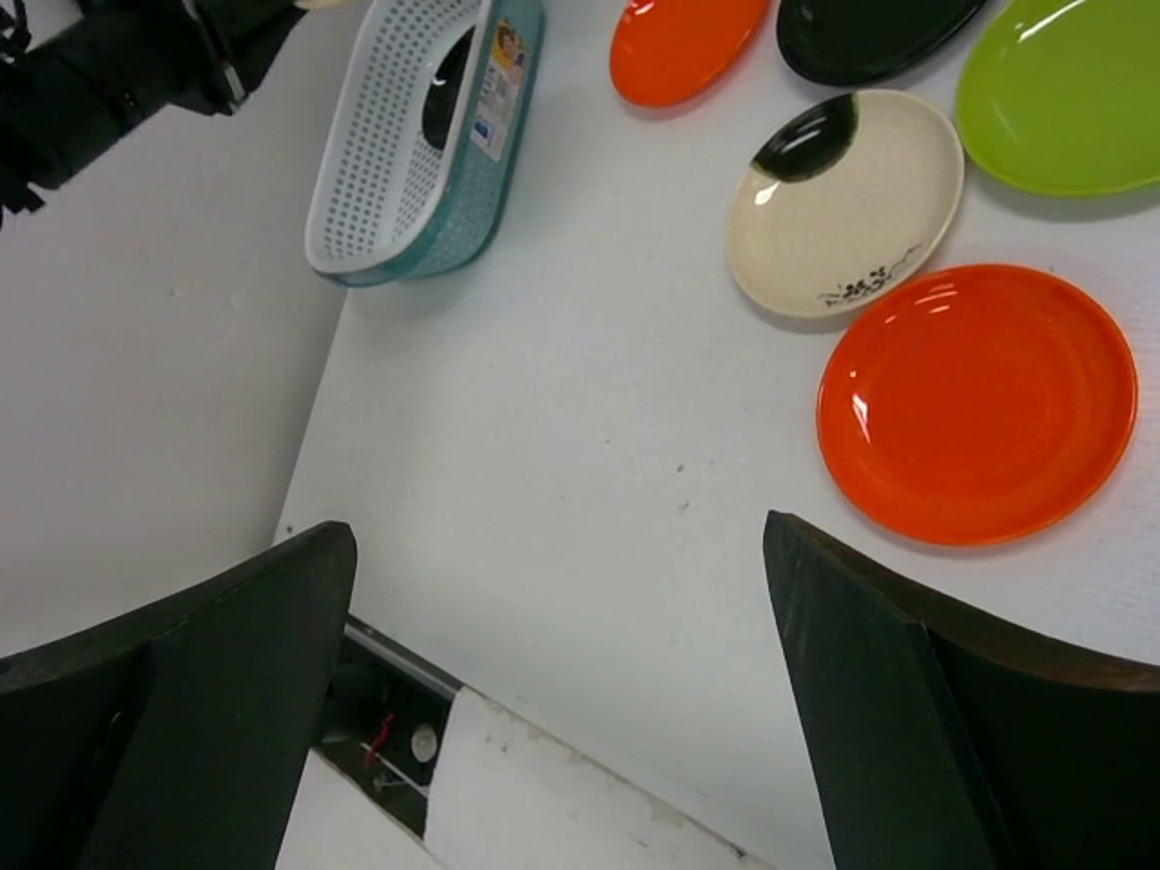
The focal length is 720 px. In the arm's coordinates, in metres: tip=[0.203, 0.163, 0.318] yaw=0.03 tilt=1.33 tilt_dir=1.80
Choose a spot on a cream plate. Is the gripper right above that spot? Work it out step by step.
Cream plate: pixel (843, 207)
Spot straight below the gripper: (949, 640)
Gap right in the picture ≈ -0.007 m
Gap up in the picture ≈ 0.262 m
Picture right, in the arm's axes = (cos(yaw), sin(yaw)) = (cos(0.03), sin(0.03)) = (1.000, 0.030)
Picture up, in the arm's axes = (-sin(yaw), cos(yaw)) = (-0.030, 1.000)
Move = gap right * picture right + gap up * picture up = -0.007 * (1.000, 0.030) + 0.262 * (-0.030, 1.000) = (-0.015, 0.262) m
Goal = tip + move = (0.203, 0.163) + (-0.015, 0.262) = (0.188, 0.425) m
Distance to move = sqrt((-0.015)^2 + 0.262^2) = 0.262 m
Lined up (within 0.02 m)? 0.262 >= 0.02, so no
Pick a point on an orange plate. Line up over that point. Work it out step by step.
Orange plate: pixel (976, 399)
Spot straight below the gripper: (949, 640)
Gap right in the picture ≈ 0.039 m
Gap up in the picture ≈ 0.117 m
Picture right, in the arm's axes = (cos(yaw), sin(yaw)) = (cos(0.03), sin(0.03)) = (1.000, 0.030)
Picture up, in the arm's axes = (-sin(yaw), cos(yaw)) = (-0.030, 1.000)
Move = gap right * picture right + gap up * picture up = 0.039 * (1.000, 0.030) + 0.117 * (-0.030, 1.000) = (0.035, 0.118) m
Goal = tip + move = (0.203, 0.163) + (0.035, 0.118) = (0.238, 0.281) m
Distance to move = sqrt(0.035^2 + 0.118^2) = 0.123 m
Lined up already (within 0.02 m)? 0.123 >= 0.02, so no
